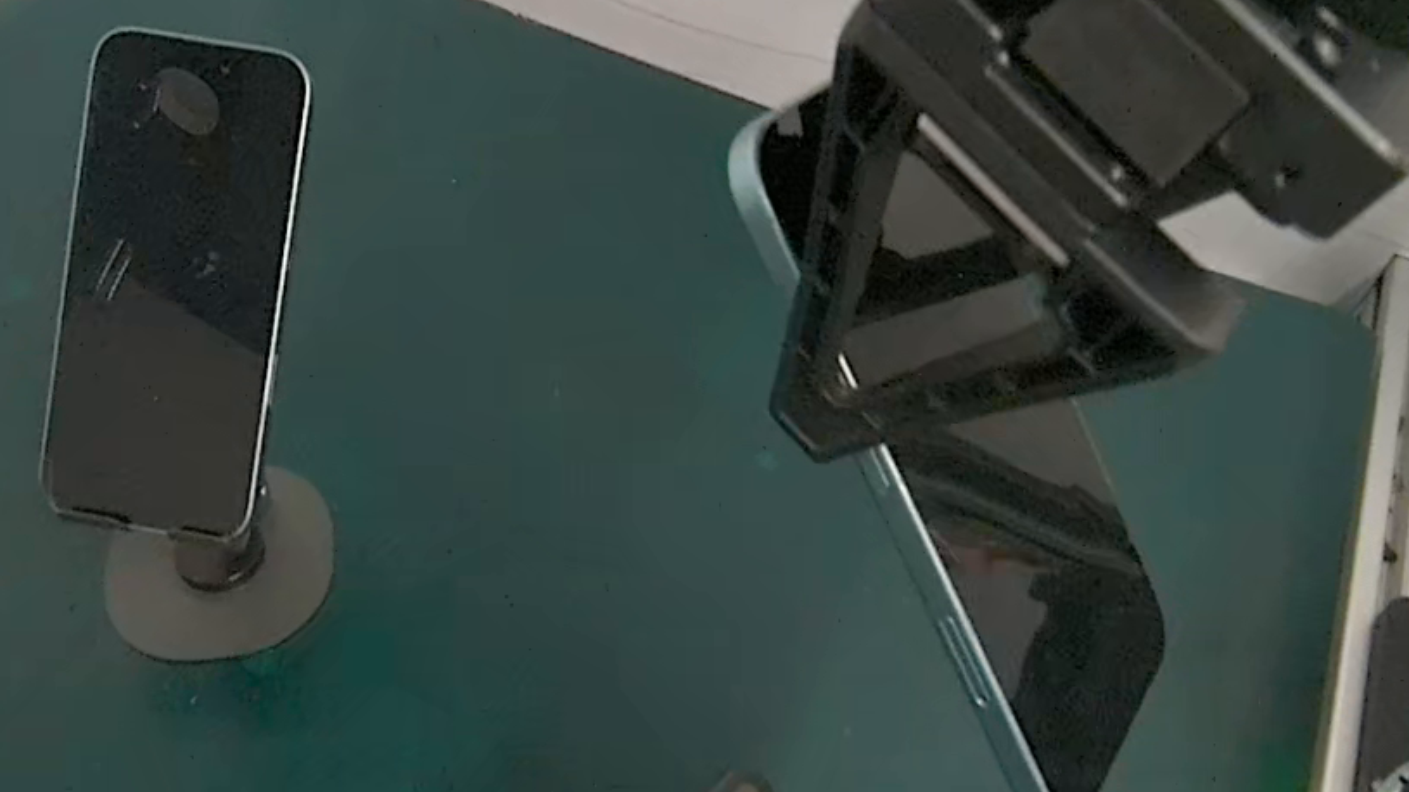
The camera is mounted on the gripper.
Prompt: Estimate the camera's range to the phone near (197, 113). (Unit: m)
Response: Roughly 0.362 meters.

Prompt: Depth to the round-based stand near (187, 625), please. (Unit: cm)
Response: Depth: 41.2 centimeters.

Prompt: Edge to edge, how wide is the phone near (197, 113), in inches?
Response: 2.7 inches

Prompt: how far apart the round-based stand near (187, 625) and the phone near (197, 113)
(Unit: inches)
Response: Estimated: 6.5 inches.

